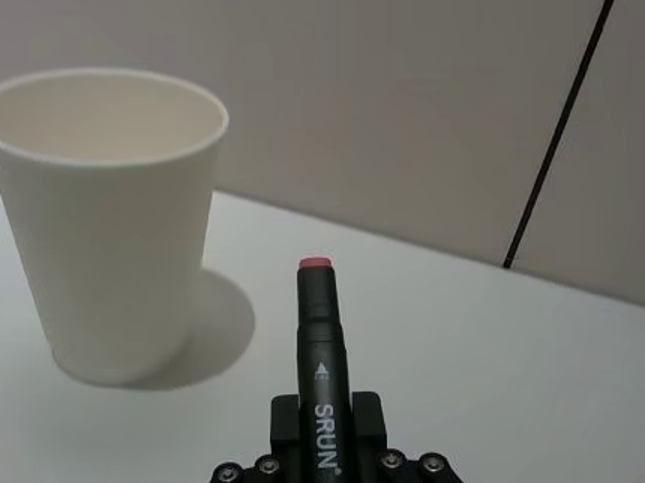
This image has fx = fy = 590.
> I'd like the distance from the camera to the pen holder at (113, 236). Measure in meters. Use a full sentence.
The pen holder at (113, 236) has a depth from the camera of 0.217 m.
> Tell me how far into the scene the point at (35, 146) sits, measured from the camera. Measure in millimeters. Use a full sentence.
The depth of the point at (35, 146) is 237 mm.
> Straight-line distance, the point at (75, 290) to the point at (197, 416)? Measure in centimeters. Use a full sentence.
The direct distance between the point at (75, 290) and the point at (197, 416) works out to 7.5 cm.
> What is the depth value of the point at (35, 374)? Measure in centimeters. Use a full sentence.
The estimated depth of the point at (35, 374) from the camera is 26.1 cm.
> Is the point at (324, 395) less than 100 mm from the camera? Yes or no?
No.
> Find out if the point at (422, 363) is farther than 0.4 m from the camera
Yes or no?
No.
